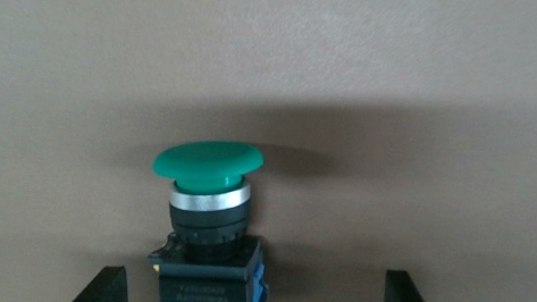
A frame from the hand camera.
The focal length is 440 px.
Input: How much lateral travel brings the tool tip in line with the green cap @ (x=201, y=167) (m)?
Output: Left: 0.017 metres
